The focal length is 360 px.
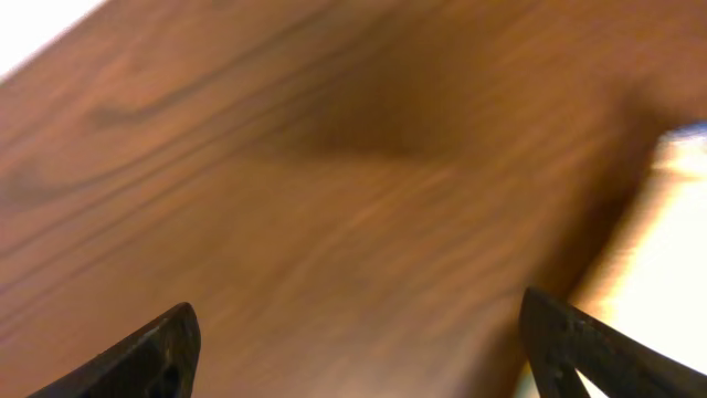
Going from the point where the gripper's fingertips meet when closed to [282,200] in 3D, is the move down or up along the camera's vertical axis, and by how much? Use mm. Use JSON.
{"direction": "up", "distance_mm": 33}

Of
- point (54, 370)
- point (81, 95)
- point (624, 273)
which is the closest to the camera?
point (624, 273)

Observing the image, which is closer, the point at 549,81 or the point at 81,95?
the point at 549,81

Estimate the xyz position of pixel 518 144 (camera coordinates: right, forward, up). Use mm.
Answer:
(97, 206, 31)

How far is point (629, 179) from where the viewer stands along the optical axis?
196mm

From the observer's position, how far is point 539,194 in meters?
0.20

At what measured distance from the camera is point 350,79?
22.4 centimetres

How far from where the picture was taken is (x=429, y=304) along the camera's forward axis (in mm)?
202

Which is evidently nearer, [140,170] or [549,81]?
[549,81]

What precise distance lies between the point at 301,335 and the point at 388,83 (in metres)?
0.16

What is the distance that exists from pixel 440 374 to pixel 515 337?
46 millimetres

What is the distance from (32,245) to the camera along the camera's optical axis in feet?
0.79

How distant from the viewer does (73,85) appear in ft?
0.82

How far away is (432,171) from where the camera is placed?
211mm

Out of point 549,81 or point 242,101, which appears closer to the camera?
point 549,81

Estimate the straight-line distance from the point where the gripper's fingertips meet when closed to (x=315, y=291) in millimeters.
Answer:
120

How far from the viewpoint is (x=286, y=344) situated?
0.690ft

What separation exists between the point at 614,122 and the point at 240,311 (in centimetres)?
24.3

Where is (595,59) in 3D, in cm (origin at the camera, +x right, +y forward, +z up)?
(14.2, 20.5, 8.0)

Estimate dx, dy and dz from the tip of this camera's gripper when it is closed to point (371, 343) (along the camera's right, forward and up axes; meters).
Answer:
(0.012, 0.109, -0.048)

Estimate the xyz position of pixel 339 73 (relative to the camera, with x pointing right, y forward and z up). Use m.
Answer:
(-0.007, 0.226, 0.078)

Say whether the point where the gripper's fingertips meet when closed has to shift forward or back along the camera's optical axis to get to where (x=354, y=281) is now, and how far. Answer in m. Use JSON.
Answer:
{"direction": "forward", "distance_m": 0.114}

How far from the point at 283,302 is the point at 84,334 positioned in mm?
134

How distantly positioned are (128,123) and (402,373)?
0.779ft

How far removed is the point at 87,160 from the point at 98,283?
83mm

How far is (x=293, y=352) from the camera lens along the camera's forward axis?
0.21 meters

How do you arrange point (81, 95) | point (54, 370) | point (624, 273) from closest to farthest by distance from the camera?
point (624, 273) < point (54, 370) < point (81, 95)
